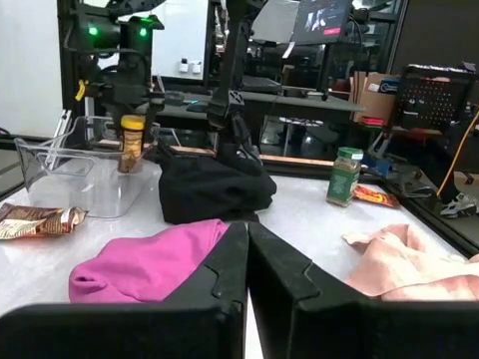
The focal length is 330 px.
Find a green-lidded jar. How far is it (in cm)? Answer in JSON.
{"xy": [346, 169], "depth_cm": 59.0}
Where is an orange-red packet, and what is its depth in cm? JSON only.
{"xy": [364, 193], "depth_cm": 67.7}
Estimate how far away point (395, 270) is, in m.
0.35
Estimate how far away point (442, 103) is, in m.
1.69
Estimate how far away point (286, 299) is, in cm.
6.3
